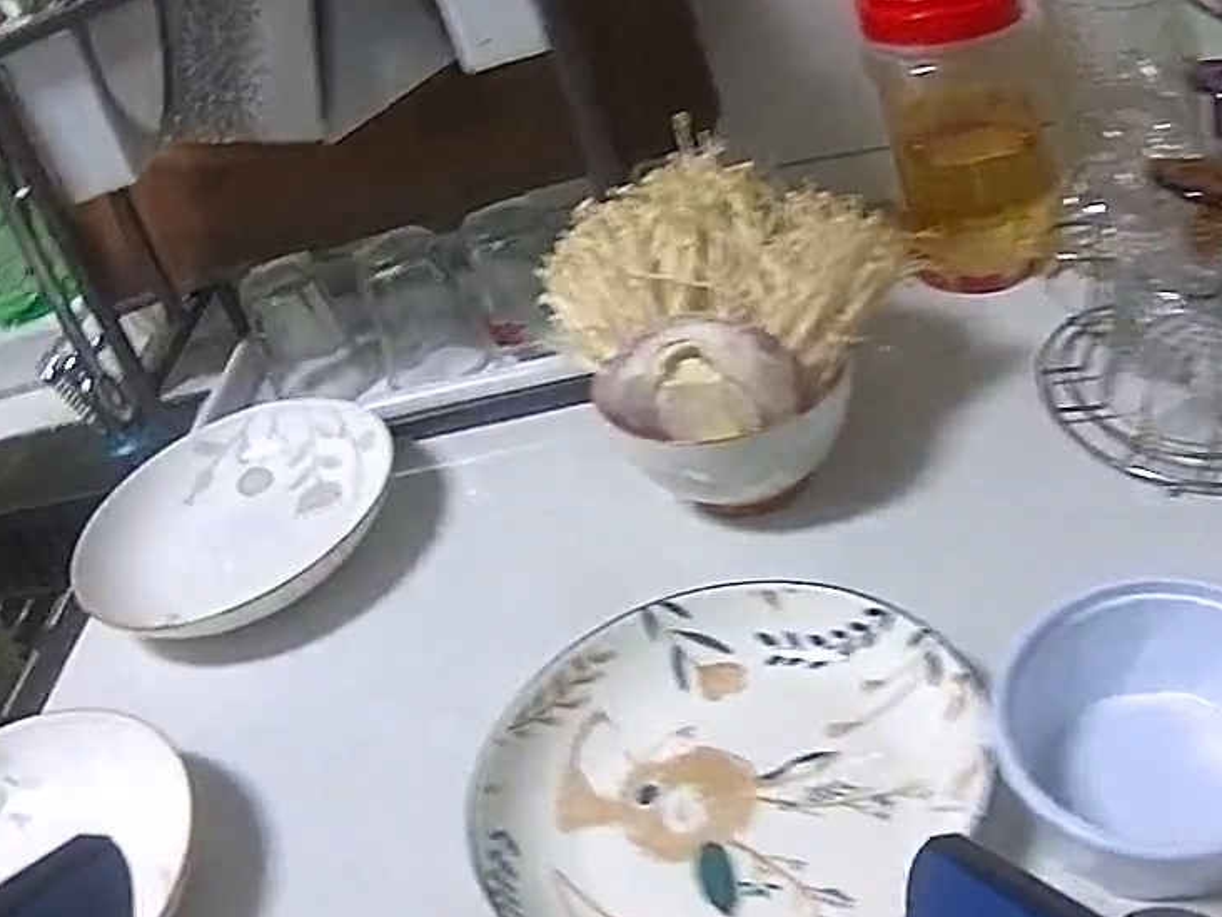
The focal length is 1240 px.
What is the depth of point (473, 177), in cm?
67.2
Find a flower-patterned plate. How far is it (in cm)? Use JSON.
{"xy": [730, 789], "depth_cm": 43.1}
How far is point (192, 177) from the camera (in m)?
0.691
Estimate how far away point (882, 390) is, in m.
0.601
